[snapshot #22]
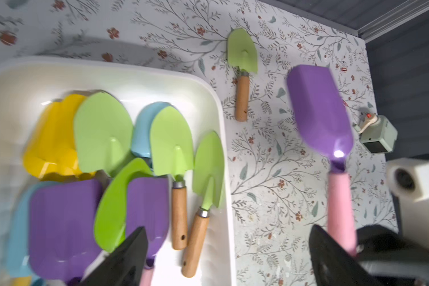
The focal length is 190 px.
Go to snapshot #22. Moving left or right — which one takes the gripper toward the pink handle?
right

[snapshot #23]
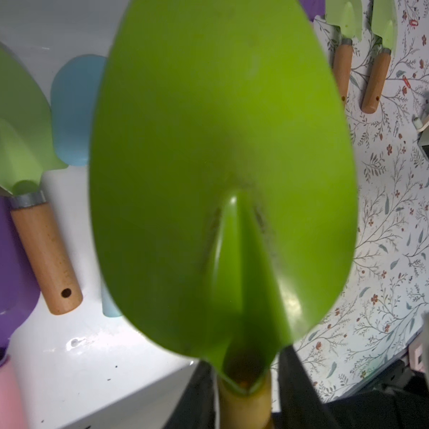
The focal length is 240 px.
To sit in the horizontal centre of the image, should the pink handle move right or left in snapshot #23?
right

